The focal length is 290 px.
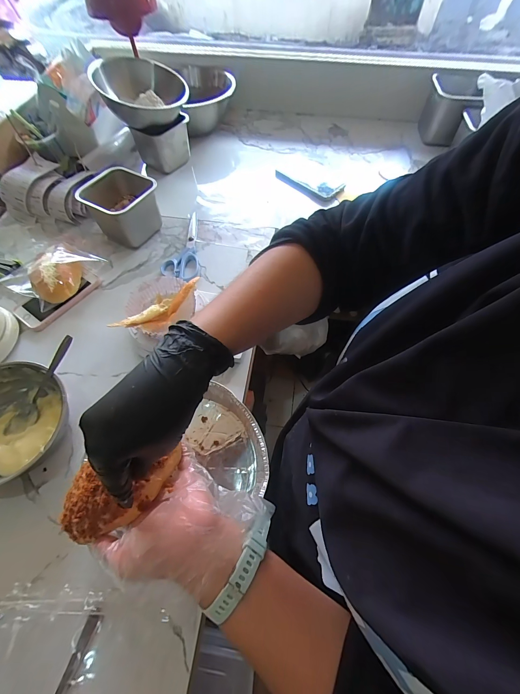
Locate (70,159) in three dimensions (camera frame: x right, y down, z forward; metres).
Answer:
(-0.443, -0.437, 0.669)

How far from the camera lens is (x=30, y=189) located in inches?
22.60

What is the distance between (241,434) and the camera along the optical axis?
39.7 cm

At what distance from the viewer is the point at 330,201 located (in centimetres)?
65.3

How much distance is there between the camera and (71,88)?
605mm

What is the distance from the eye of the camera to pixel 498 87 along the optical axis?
1.724 ft

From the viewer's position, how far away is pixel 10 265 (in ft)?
1.739

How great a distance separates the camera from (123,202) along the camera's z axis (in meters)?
0.591

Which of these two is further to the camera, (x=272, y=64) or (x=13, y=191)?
(x=272, y=64)

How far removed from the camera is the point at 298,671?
0.193 metres

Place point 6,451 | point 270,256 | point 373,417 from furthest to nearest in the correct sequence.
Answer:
point 6,451
point 270,256
point 373,417

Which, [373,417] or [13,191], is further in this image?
[13,191]

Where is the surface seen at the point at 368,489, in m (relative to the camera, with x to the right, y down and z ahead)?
(0.057, 0.074, 0.150)

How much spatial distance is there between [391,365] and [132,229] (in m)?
0.543

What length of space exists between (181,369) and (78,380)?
1.081 ft

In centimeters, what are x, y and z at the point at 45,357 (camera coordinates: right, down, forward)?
(-34.1, 1.6, 45.7)

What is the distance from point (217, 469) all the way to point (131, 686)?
208mm

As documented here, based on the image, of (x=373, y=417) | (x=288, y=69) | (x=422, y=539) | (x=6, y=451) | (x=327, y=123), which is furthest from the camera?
(x=327, y=123)

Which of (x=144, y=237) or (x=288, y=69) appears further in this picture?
(x=288, y=69)

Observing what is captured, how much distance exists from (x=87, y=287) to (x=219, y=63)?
70.8 centimetres

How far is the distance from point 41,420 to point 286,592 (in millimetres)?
369

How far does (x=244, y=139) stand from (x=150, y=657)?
100.3 cm

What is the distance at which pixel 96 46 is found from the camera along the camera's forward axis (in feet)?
2.535
